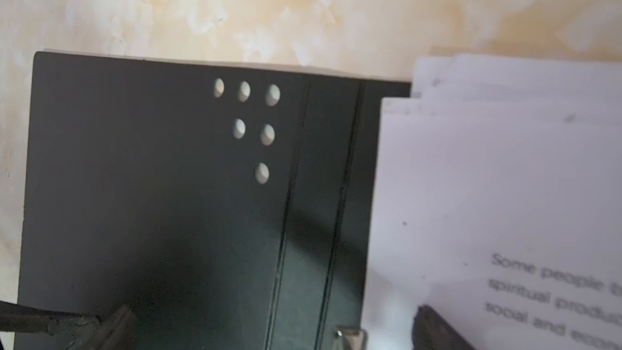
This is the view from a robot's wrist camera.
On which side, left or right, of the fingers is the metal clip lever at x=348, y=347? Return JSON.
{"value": "right"}

